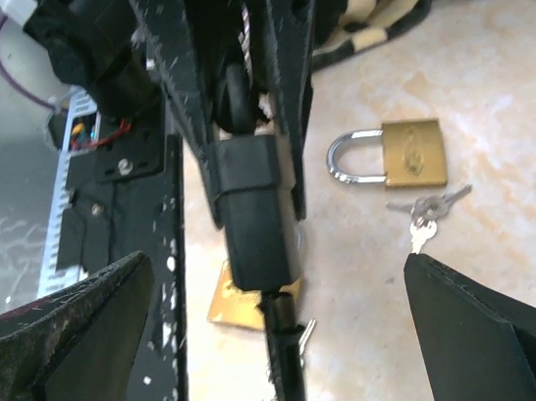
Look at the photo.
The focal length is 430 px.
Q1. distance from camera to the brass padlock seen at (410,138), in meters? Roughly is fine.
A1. Depth: 0.37 m.

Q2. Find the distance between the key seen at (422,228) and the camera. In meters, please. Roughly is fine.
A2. It's roughly 0.34 m from the lens.

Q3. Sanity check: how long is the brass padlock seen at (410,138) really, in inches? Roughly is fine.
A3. My estimate is 4 in.

